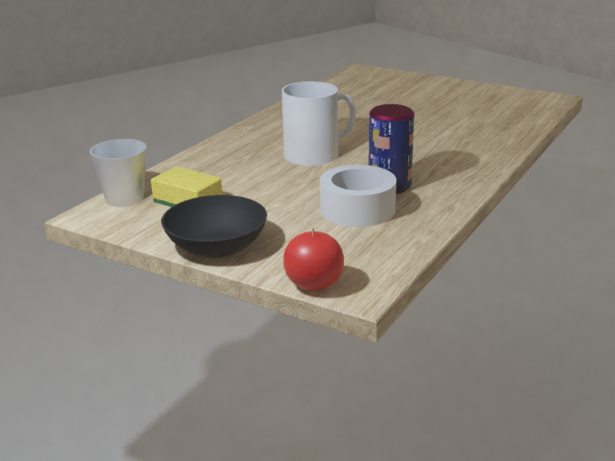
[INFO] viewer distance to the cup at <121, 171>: 115.3 centimeters
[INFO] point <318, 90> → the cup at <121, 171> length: 37.2 centimeters
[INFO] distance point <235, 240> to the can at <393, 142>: 30.2 centimeters
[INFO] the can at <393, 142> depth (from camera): 116.6 centimeters
